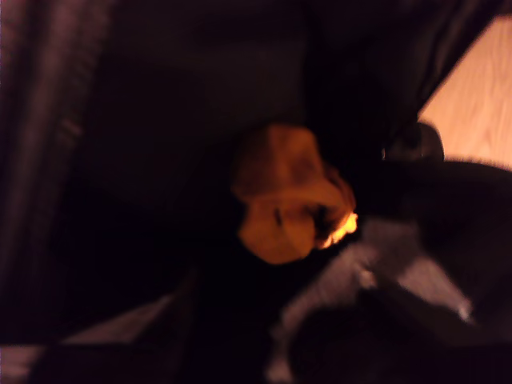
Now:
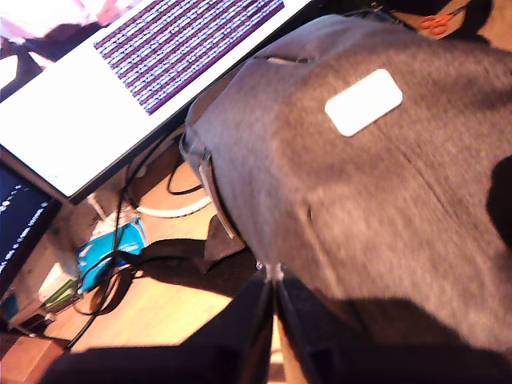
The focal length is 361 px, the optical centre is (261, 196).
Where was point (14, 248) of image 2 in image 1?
out of view
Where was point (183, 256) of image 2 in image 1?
out of view
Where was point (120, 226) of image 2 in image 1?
out of view
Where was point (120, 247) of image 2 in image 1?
out of view
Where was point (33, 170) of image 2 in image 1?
out of view
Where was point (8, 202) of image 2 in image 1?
out of view
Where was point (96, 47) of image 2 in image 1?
out of view
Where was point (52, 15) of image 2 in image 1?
out of view
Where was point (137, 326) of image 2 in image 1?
out of view
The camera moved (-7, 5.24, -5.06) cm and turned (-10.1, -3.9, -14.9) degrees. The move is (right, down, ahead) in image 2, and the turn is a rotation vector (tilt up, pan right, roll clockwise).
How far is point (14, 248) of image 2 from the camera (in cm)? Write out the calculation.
In image 1: out of view, so can't triangulate
Depth by eye ≈ 45.4 cm
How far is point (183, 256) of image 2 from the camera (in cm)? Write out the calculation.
In image 1: out of view, so can't triangulate
Depth by eye ≈ 50.4 cm
